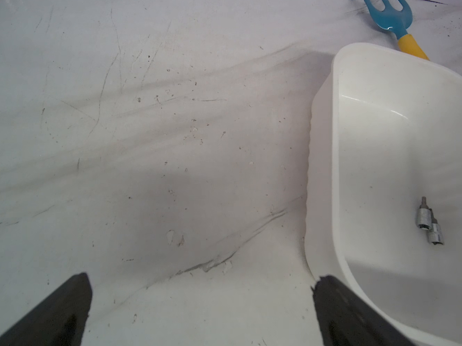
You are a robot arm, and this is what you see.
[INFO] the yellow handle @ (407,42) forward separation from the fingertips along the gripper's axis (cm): 30.3
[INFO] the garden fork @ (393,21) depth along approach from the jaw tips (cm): 33.4
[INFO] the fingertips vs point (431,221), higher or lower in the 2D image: lower
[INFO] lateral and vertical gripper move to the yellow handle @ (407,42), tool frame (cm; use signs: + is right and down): 28.7, -7.3
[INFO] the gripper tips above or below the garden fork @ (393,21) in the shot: below
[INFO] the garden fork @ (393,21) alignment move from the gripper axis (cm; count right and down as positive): 28.0, -9.9
